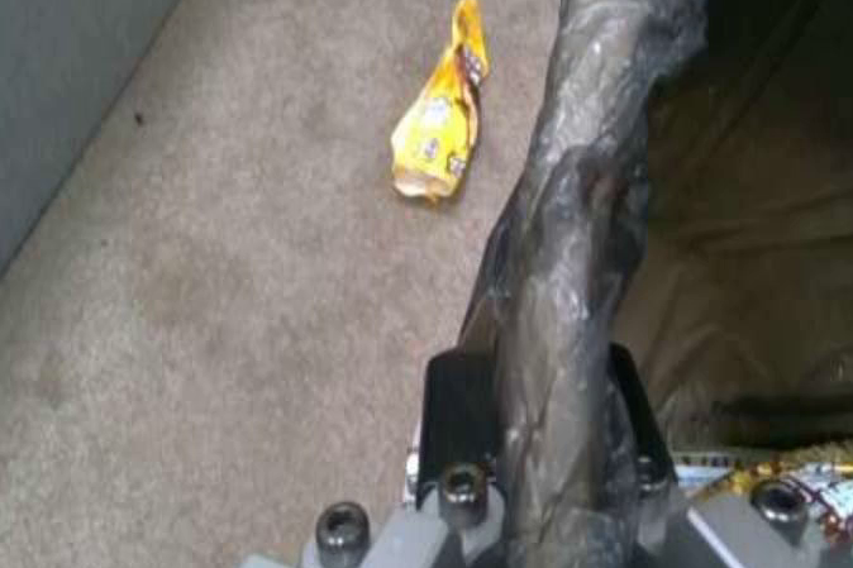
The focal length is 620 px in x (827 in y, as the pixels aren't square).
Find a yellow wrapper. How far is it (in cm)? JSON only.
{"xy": [434, 137], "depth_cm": 56.5}
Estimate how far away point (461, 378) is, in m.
0.12
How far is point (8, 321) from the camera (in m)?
0.48
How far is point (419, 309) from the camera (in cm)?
52.0
